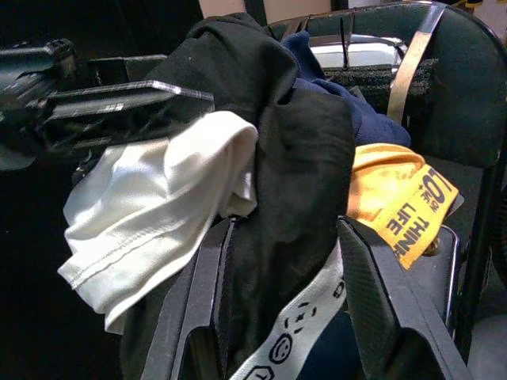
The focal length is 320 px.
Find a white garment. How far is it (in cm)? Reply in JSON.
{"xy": [139, 214], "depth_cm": 14.7}
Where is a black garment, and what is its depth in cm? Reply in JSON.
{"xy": [227, 58], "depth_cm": 17.8}
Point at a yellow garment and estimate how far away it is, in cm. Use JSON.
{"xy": [400, 197], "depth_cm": 20.3}
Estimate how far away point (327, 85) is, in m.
0.24
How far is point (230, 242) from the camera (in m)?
0.10
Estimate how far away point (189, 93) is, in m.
0.14
